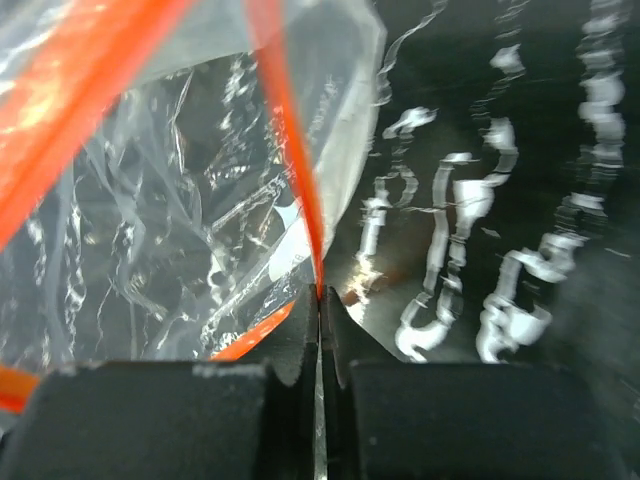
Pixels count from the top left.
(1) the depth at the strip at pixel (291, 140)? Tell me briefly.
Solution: Its depth is about 22.2 centimeters.
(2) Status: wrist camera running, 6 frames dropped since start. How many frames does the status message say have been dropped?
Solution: The status message says 6 frames have been dropped.
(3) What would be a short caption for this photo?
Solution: Clear plastic with orange edging, held up close
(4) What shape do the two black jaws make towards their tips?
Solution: They taper to a narrow point.
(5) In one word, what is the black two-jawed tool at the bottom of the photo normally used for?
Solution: Gripping
